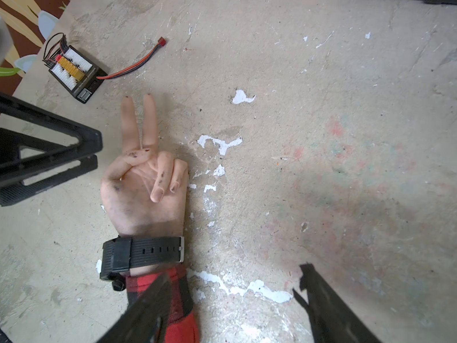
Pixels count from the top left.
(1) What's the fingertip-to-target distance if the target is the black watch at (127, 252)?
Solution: 13.0 cm
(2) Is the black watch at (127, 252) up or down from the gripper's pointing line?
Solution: down
